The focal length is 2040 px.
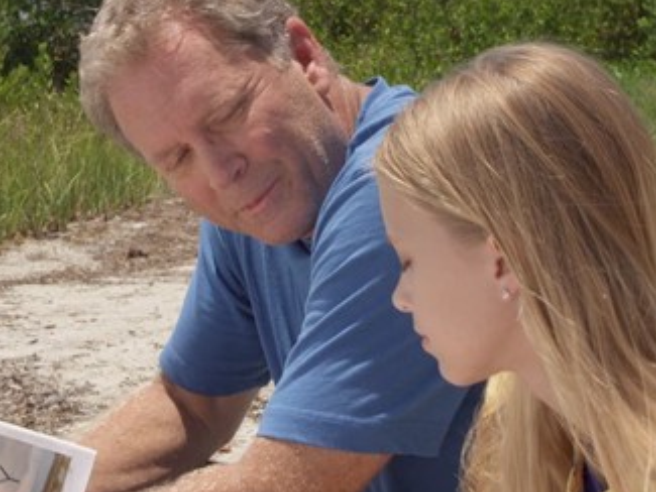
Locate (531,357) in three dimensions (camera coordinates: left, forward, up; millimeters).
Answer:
(-220, 2213, -121)

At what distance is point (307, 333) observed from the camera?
8.96 feet

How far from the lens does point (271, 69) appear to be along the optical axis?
2963mm

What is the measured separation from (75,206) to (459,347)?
23.7 ft

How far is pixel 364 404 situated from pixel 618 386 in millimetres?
648

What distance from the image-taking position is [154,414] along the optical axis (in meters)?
3.39

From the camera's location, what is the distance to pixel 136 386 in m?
5.67

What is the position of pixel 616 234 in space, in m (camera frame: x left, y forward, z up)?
(-0.30, 2.10, 0.01)

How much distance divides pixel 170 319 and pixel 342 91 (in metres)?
3.68

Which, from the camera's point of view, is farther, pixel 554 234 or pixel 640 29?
pixel 640 29

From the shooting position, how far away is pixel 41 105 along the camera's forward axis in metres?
11.6

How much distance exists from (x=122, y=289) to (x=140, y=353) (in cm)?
131

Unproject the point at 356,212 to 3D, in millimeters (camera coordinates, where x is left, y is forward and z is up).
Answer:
(-38, 2734, 45)

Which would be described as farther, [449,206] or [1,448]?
[1,448]

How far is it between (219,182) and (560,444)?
852mm

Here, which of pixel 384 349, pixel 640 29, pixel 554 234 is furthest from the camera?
pixel 640 29

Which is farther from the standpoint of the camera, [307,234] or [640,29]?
[640,29]

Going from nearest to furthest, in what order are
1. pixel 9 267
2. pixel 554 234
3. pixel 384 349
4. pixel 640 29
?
pixel 554 234, pixel 384 349, pixel 9 267, pixel 640 29

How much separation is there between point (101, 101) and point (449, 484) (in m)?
0.79

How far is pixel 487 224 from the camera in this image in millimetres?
2118

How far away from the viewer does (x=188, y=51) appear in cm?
298

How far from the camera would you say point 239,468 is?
2747 mm

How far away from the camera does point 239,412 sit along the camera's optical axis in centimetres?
347
